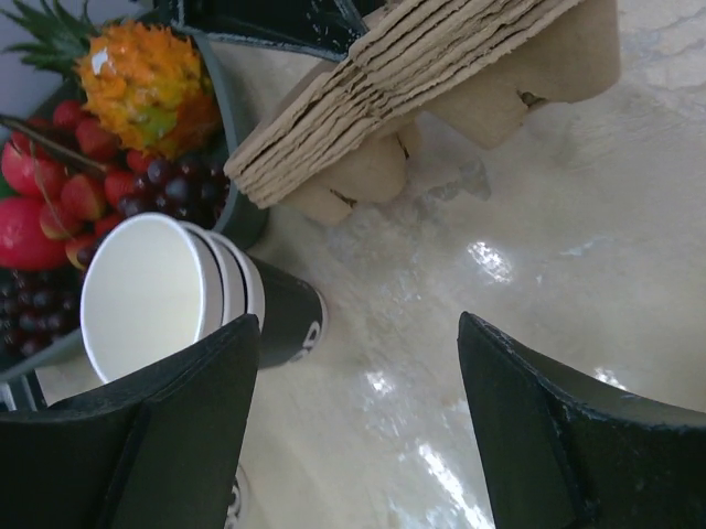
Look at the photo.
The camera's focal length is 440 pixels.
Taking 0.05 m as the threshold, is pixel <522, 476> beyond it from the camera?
yes
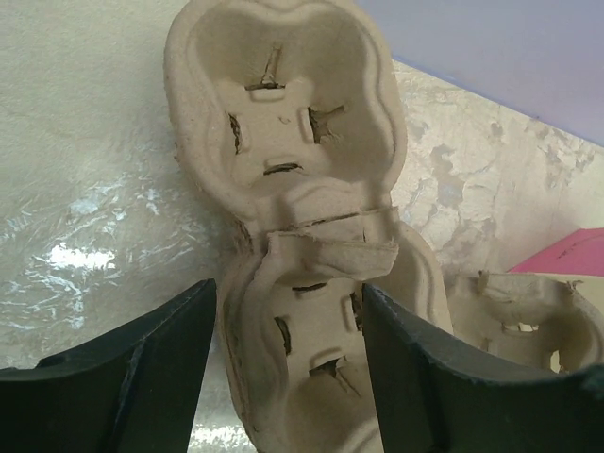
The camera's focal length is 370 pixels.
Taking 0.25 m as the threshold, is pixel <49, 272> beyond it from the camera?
no
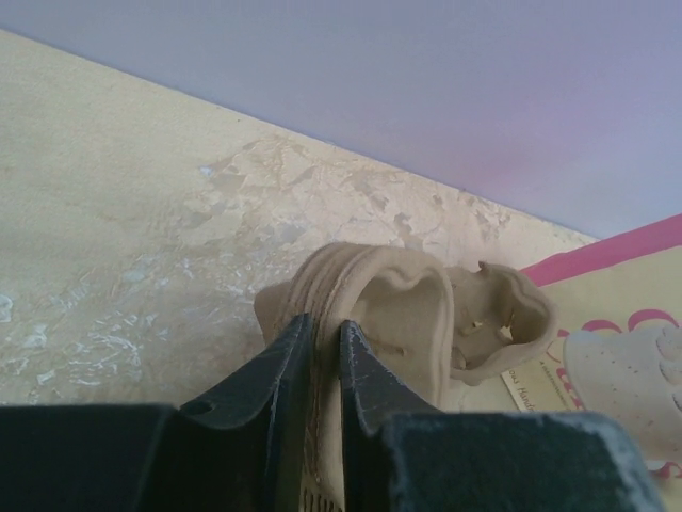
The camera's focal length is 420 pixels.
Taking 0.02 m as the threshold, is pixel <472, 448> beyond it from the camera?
yes
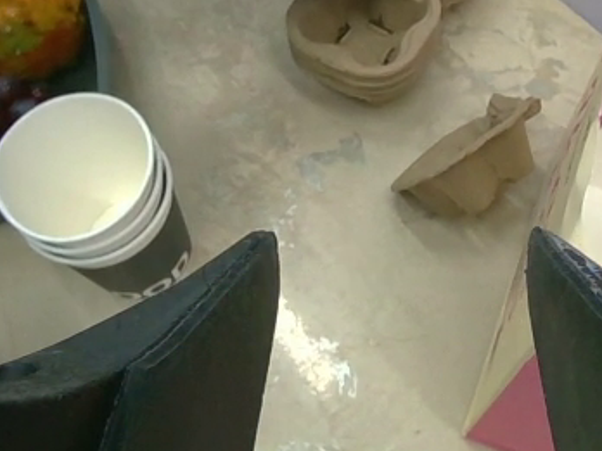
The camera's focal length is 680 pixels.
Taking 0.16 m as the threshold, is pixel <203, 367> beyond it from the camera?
no
